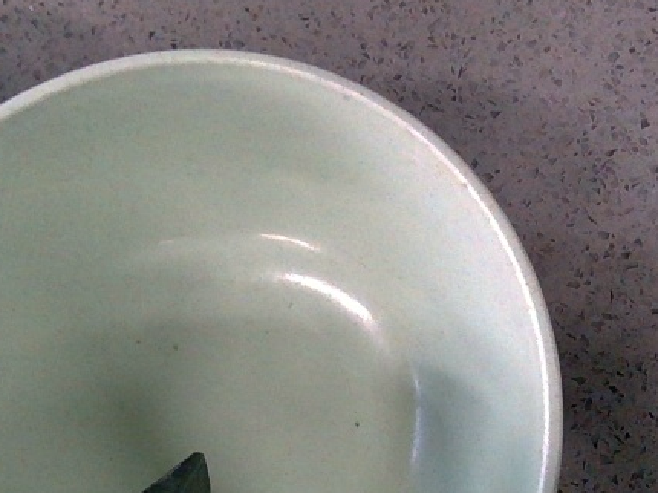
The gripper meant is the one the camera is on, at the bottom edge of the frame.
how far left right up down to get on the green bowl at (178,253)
left by 5.9 centimetres, then up by 1.5 centimetres
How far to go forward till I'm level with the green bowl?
~5.7 centimetres
